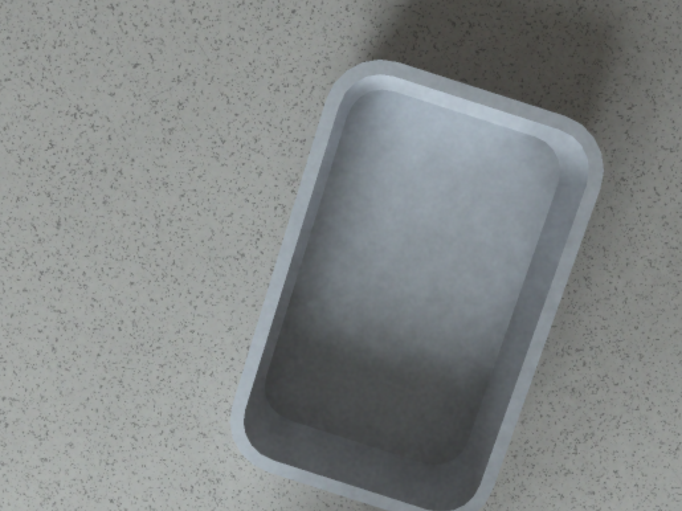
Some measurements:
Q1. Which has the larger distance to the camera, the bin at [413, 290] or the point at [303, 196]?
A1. The bin at [413, 290] is further.

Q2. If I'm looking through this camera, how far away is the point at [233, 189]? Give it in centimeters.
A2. Roughly 35.8 centimeters.

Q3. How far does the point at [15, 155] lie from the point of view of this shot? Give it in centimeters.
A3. The depth is 36.5 centimeters.

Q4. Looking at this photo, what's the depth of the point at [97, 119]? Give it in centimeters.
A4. About 35.9 centimeters from the camera.

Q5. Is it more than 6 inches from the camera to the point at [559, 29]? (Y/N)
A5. Y

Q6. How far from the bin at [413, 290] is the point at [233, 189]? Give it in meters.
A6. ~0.110 meters

